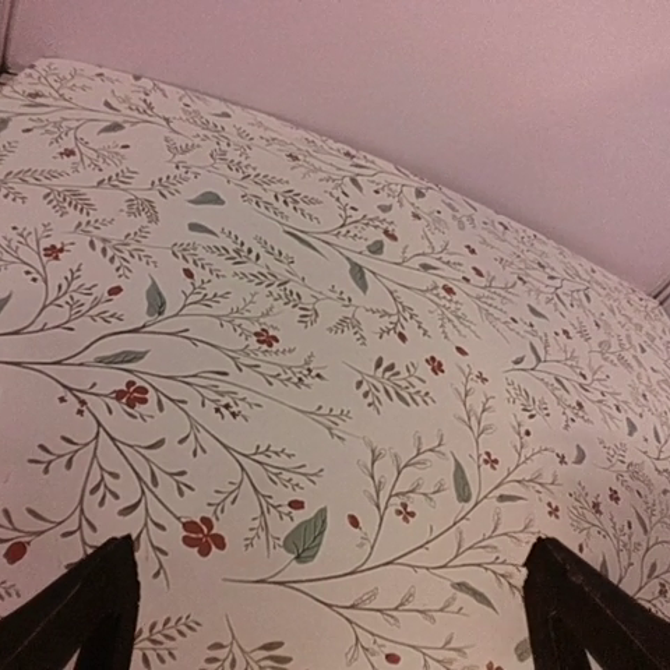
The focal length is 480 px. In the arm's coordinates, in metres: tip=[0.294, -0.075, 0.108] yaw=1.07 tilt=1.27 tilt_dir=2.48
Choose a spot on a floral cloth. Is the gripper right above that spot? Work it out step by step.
Floral cloth: at (197, 328)
Where the gripper would land: (214, 627)
Offset right in the picture ≈ -0.032 m
Offset up in the picture ≈ 0.154 m
Picture right, in the arm's axes = (cos(yaw), sin(yaw)) = (cos(1.07), sin(1.07)) = (0.480, 0.877)
Picture up, in the arm's axes = (-sin(yaw), cos(yaw)) = (-0.877, 0.480)
Move = offset right * picture right + offset up * picture up = -0.032 * (0.480, 0.877) + 0.154 * (-0.877, 0.480) = (-0.150, 0.046) m
Goal = tip + move = (0.294, -0.075) + (-0.150, 0.046) = (0.144, -0.029) m
Length of the move = sqrt((-0.150)^2 + 0.046^2) = 0.157 m
Lined up (within 0.02 m)? 0.157 >= 0.02, so no
